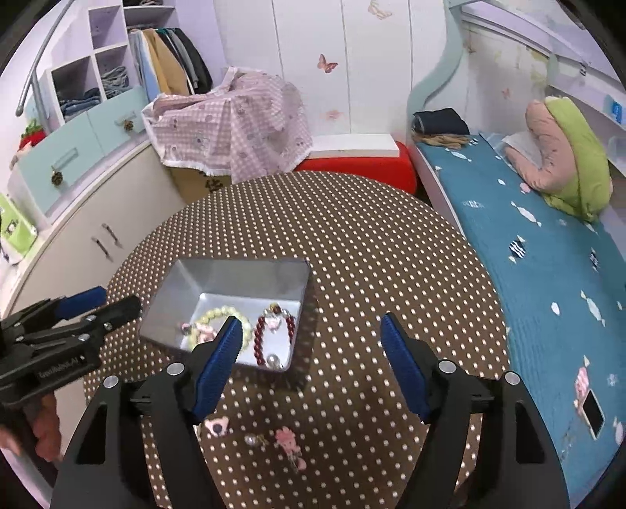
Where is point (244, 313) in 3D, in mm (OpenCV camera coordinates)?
(-69, 56, 250)

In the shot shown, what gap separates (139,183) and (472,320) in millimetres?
1163

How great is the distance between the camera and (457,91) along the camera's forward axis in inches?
41.16

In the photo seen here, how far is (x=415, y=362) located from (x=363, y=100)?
5.350ft

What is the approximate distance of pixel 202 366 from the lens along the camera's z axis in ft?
0.247

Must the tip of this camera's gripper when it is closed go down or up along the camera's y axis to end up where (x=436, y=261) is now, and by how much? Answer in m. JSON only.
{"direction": "up", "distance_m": 0.036}

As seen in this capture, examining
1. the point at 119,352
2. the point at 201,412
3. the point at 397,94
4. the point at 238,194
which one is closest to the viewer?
the point at 201,412

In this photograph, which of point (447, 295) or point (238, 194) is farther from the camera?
point (238, 194)

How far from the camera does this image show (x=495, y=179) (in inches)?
34.50

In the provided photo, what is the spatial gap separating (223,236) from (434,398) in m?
0.344

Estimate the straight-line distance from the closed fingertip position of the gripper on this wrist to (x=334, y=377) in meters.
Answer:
0.096

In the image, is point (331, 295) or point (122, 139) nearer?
point (331, 295)

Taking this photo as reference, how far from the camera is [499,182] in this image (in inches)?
33.64

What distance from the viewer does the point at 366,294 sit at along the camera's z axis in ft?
0.816

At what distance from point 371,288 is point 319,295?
0.187ft

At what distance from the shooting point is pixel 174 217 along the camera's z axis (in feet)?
1.365

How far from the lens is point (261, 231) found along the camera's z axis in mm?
342

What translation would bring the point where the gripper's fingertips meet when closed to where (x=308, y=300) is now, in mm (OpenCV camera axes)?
(-1, -4, 64)

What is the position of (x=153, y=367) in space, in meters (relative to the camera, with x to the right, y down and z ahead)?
(-0.176, 0.121, 0.213)

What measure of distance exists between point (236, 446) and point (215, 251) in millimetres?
255

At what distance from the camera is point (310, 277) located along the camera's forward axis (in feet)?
0.626

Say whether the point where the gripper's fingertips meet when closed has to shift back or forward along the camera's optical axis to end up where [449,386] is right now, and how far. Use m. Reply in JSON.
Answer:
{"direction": "back", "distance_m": 0.069}

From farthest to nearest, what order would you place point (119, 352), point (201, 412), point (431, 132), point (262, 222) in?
point (431, 132), point (262, 222), point (119, 352), point (201, 412)

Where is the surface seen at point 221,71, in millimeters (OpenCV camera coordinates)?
(-552, -1196, 1109)

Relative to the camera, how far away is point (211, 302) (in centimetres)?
26.5

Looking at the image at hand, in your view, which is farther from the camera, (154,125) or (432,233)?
(154,125)

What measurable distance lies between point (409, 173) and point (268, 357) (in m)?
1.351
